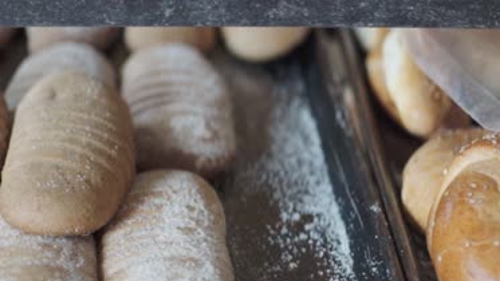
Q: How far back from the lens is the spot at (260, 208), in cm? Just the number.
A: 100.9
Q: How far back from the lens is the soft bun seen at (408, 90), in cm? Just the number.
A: 105.5
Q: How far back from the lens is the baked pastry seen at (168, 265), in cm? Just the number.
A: 85.5
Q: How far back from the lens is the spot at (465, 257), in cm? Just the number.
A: 84.2
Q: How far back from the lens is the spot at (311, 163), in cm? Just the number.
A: 106.2
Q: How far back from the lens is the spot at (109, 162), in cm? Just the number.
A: 89.7
